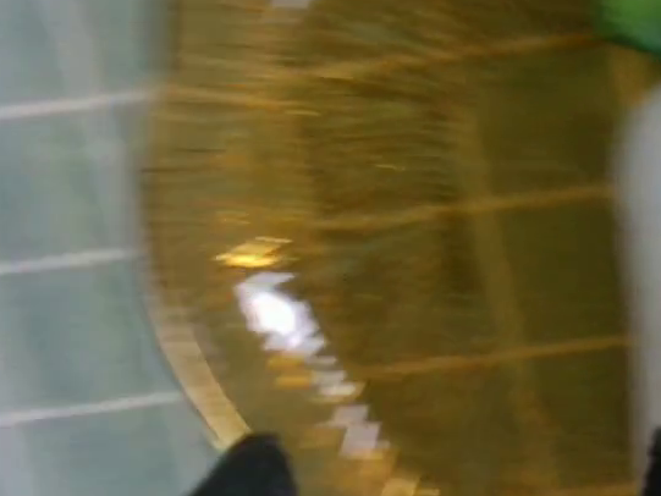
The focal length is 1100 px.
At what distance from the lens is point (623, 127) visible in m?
0.28

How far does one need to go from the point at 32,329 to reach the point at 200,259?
51 millimetres

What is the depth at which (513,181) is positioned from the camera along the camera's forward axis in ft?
0.93

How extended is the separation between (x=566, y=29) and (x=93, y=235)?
0.14m

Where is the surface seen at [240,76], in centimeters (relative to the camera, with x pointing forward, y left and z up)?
(27.7, 2.2, 4.3)

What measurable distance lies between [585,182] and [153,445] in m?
0.14

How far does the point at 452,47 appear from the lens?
27.6cm

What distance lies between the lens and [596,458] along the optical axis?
283 mm

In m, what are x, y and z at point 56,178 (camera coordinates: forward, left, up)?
(0.300, 0.071, 0.018)

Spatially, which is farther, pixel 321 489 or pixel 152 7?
pixel 152 7

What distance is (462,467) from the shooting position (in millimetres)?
284

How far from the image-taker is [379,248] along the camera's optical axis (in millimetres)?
283

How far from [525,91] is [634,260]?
0.06 metres

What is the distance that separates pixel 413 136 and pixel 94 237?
0.293ft

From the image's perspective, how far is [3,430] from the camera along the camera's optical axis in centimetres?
30.8

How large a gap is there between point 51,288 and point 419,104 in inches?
4.32

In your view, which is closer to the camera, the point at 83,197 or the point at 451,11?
the point at 451,11

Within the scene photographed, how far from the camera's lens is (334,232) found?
281 millimetres

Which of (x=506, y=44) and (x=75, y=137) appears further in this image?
(x=75, y=137)

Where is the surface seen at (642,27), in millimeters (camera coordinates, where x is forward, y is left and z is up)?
(257, -74, 53)

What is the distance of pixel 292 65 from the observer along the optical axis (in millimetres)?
271
